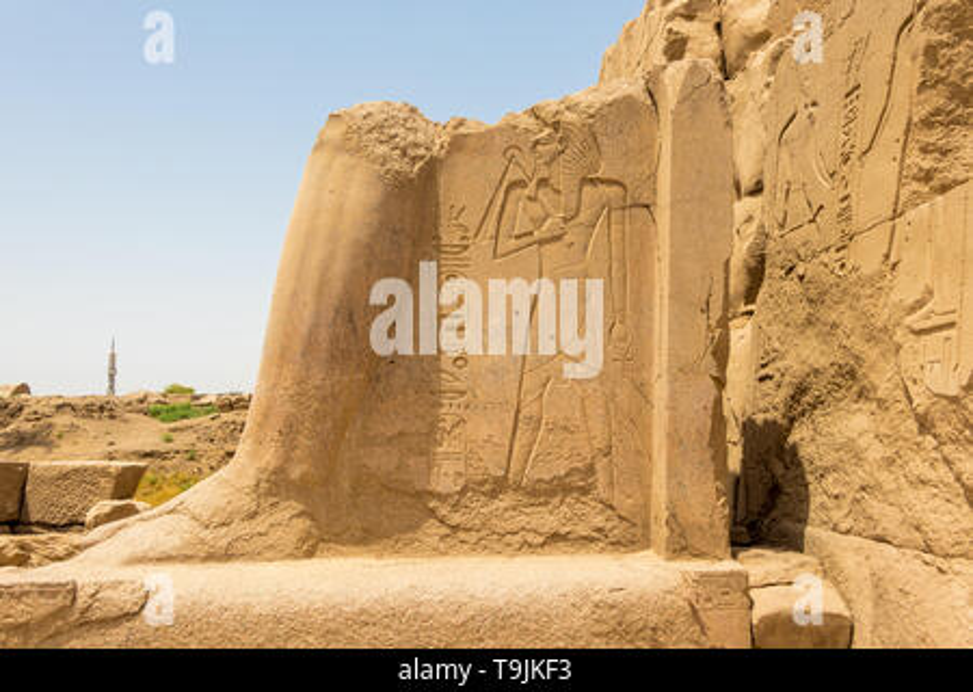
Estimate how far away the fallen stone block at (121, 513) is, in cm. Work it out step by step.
Endpoints: (83, 526), (150, 504)
Real size ≈ 35.1 cm
Size in the image = √((150 - 83)² + (526 - 504)²) = 71 px
Focal length ≈ 840 px
Distance from the camera = focal length · real size / size in the image = 840 · 35.1 / 71 = 415.3 cm
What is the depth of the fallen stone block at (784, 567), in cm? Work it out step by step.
Endpoints: (743, 568), (819, 563)
Real size ≈ 31.3 cm
Size in the image = √((819 - 743)² + (568 - 563)²) = 76 px
Distance from the camera = focal length · real size / size in the image = 840 · 31.3 / 76 = 345.9 cm
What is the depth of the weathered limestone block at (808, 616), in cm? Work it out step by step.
Endpoints: (752, 618), (851, 616)
Real size ≈ 38.2 cm
Size in the image = √((851 - 752)² + (618 - 616)²) = 99 px
Distance from the camera = focal length · real size / size in the image = 840 · 38.2 / 99 = 324.1 cm
